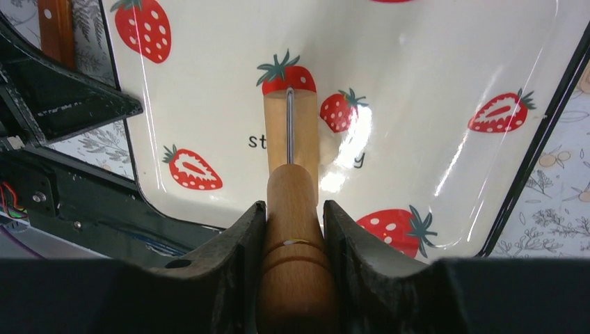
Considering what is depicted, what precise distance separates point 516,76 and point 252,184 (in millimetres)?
236

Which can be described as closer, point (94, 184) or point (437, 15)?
point (437, 15)

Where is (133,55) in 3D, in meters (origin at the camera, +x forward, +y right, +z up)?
(0.268, -0.147, 0.103)

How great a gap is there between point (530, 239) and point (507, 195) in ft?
0.177

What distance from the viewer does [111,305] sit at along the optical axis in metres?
0.034

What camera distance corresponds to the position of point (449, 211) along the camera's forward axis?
0.273 m

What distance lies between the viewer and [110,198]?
1.184 feet

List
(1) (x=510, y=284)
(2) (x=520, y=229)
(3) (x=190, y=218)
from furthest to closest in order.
(3) (x=190, y=218)
(2) (x=520, y=229)
(1) (x=510, y=284)

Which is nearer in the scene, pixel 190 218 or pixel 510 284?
pixel 510 284

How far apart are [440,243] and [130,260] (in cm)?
38.5

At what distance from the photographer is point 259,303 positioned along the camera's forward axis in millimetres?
101

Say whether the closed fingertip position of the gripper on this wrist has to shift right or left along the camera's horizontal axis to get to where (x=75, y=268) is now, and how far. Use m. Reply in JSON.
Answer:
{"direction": "left", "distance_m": 0.024}

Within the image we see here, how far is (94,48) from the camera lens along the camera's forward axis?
0.275 meters

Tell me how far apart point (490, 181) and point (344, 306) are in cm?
22.1

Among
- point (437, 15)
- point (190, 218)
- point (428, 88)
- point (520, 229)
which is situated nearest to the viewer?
point (437, 15)

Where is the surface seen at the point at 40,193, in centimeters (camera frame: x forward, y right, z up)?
(37.2, -32.2, -2.8)

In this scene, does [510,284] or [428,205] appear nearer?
[510,284]

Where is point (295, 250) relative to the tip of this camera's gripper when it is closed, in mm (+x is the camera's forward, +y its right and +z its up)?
(-38, 0, -11)

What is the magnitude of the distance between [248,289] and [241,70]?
200 mm

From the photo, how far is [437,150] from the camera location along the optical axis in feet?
0.816

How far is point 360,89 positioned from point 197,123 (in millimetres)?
154

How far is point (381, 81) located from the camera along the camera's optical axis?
0.234 metres

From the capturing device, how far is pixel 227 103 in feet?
0.886

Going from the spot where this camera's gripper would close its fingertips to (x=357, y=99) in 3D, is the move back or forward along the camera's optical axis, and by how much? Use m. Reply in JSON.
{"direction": "forward", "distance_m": 0.096}

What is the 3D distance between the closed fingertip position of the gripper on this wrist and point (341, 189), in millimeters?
142

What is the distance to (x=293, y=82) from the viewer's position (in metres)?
0.249

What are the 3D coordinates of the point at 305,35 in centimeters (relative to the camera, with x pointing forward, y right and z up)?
(23.1, 0.6, 10.4)
